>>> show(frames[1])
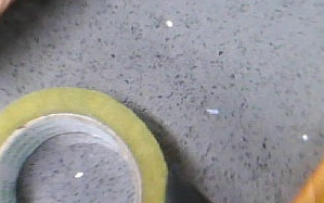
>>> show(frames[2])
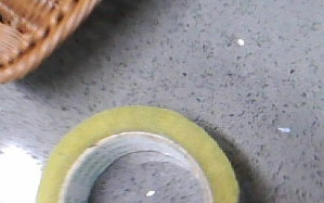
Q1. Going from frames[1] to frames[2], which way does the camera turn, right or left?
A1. left

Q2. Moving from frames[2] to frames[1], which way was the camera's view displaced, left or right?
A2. right

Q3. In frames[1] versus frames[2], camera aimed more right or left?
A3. right

